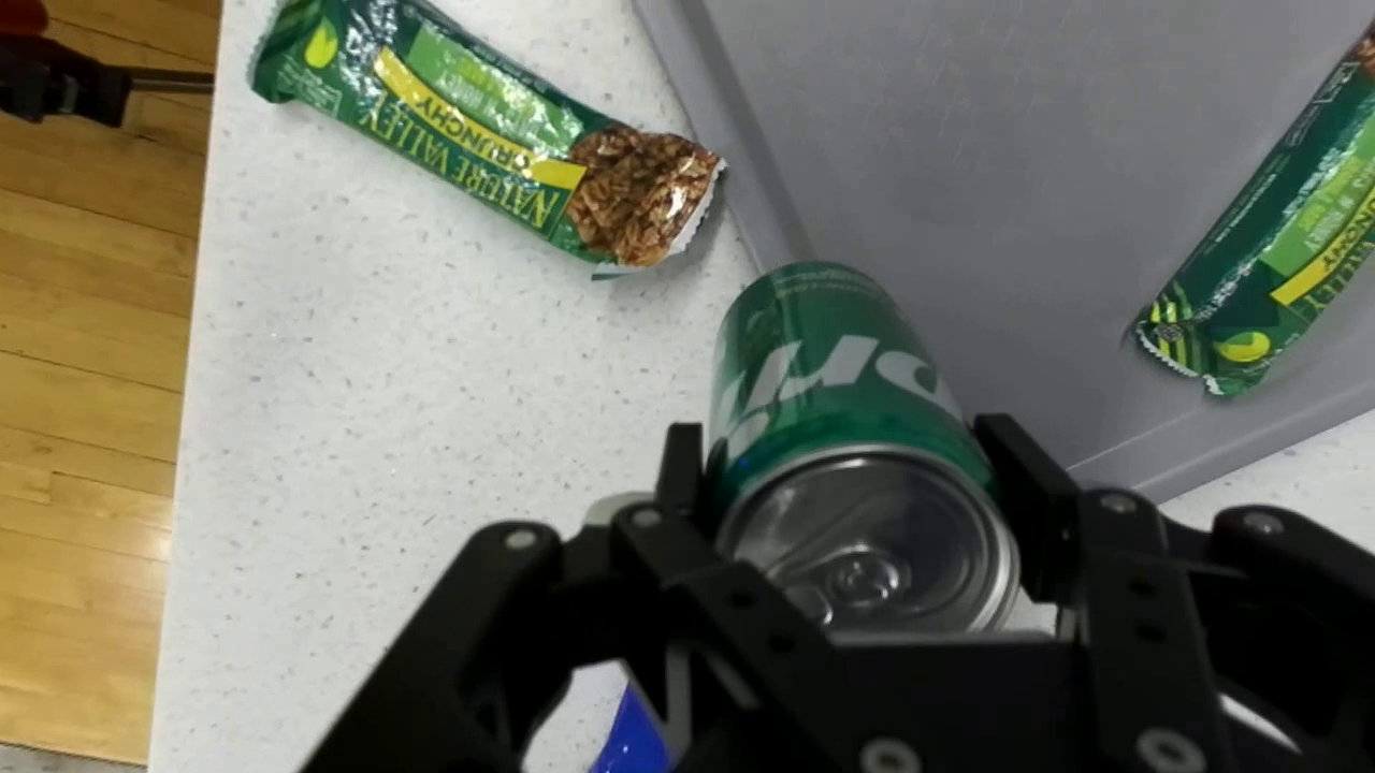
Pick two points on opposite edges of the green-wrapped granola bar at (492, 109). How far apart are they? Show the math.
Physical span ≈ 3.9 cm
Edges: (453, 184), (516, 64)
Span in pixels = √((516 - 453)² + (184 - 64)²) = 136 px
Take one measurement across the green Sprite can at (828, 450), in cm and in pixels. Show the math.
Physical span ≈ 4.9 cm
Edges: (709, 460), (973, 440)
Span in pixels = √((973 - 709)² + (460 - 440)²) = 265 px
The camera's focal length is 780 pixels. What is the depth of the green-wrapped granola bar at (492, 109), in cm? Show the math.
Distance = focal length · physical span / span in pixels = 780 · 3.9 / 136 = 22.4 cm
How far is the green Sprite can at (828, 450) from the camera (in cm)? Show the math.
Distance = focal length · physical span / span in pixels = 780 · 4.9 / 265 = 14.4 cm
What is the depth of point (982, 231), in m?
0.268
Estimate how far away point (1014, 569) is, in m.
0.137
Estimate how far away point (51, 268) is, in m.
1.109
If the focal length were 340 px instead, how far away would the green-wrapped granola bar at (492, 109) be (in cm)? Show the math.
Distance = focal length · physical span / span in pixels = 340 · 3.9 / 136 = 9.8 cm
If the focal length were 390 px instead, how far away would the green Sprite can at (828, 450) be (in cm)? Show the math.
Distance = focal length · physical span / span in pixels = 390 · 4.9 / 265 = 7.2 cm
